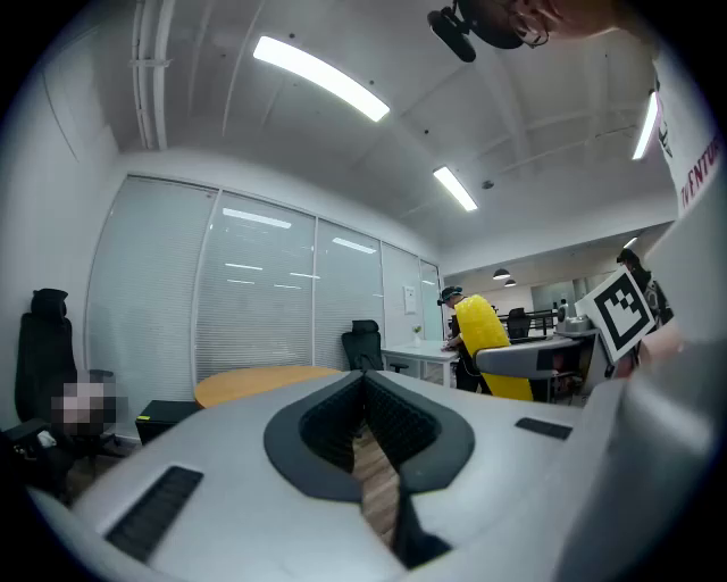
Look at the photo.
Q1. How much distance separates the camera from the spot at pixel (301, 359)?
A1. 157 centimeters

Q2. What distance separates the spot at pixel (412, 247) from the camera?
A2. 324 centimeters

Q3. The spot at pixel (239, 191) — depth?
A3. 137 centimeters

